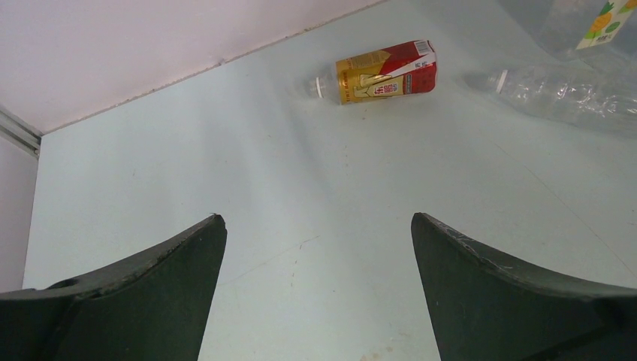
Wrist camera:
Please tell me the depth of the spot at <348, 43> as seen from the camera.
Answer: 58 centimetres
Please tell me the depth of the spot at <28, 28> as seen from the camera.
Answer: 47 centimetres
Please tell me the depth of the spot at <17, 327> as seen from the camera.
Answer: 5 centimetres
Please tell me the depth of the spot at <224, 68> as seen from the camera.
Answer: 60 centimetres
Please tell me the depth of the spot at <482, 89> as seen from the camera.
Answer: 48 centimetres
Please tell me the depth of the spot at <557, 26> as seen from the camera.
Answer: 47 centimetres
